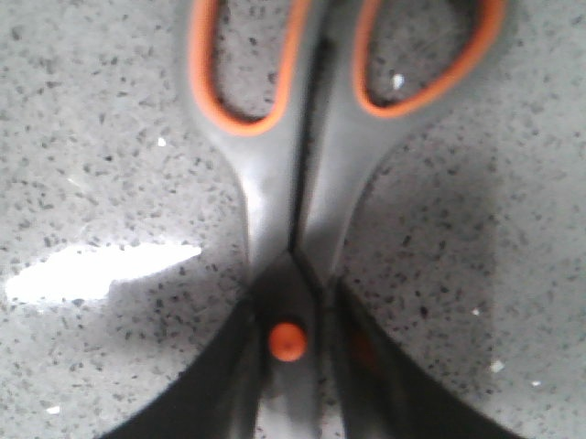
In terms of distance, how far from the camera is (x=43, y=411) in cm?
12.9

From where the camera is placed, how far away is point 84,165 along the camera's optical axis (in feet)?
0.392

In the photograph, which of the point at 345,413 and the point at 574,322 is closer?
the point at 345,413

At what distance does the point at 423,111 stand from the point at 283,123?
0.035m

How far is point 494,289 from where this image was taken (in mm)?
127

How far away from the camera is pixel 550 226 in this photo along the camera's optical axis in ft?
0.411

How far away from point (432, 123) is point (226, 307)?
0.244 ft

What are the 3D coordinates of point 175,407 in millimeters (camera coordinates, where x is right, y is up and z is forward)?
(-18, -30, 70)

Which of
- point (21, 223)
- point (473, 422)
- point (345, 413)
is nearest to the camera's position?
point (473, 422)

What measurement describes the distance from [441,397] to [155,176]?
0.086 meters

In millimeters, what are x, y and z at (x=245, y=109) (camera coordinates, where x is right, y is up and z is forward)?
(-12, 26, 118)

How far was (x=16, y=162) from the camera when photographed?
119 mm

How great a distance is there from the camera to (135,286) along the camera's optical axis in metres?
0.124

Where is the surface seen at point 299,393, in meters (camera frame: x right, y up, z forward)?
(0.003, -0.051, 0.126)

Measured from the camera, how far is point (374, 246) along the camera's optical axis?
125 millimetres

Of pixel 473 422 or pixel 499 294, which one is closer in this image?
pixel 473 422

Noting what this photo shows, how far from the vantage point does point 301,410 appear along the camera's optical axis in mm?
128

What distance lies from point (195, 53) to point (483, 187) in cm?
8.3

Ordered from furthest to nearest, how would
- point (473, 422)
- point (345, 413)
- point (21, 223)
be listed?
point (21, 223), point (345, 413), point (473, 422)

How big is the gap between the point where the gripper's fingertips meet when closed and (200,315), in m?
0.029

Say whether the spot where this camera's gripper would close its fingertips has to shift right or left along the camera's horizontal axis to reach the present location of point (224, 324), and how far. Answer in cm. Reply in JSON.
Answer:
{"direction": "left", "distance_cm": 1.7}

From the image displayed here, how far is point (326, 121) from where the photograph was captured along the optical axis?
11.4 centimetres

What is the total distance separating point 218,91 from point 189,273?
0.162ft

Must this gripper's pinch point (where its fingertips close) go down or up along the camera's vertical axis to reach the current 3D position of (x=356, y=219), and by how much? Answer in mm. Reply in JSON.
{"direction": "up", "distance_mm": 29}

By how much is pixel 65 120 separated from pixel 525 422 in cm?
15.4

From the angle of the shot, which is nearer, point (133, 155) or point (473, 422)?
point (473, 422)

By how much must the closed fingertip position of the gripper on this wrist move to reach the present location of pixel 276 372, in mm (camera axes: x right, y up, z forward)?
(-7, -13, 7)
